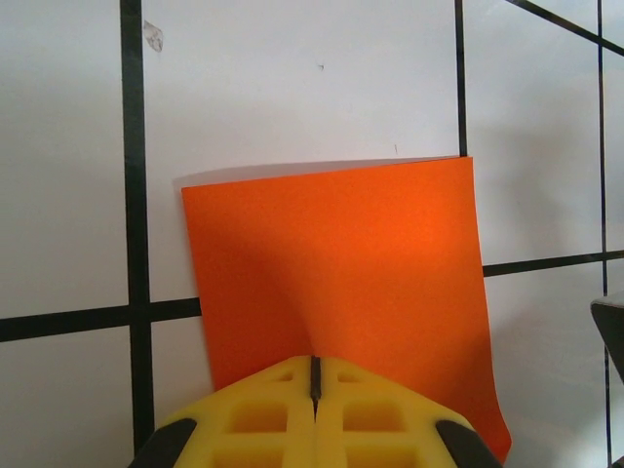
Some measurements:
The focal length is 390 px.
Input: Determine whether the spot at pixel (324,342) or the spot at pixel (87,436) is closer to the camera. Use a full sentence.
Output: Of the spot at pixel (324,342) and the spot at pixel (87,436), the shallower in depth is the spot at pixel (87,436).
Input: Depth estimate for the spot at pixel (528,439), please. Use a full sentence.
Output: The spot at pixel (528,439) appears at a camera distance of 0.146 m.
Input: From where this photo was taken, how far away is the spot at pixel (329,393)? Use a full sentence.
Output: The spot at pixel (329,393) is at a depth of 0.073 m.
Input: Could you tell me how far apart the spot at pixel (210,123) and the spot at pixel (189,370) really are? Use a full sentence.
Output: The distance separating the spot at pixel (210,123) and the spot at pixel (189,370) is roughly 0.053 m.
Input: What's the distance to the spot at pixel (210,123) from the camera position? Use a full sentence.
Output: The spot at pixel (210,123) appears at a camera distance of 0.084 m.
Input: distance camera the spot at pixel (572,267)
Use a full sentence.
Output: The spot at pixel (572,267) sits 0.163 m from the camera.
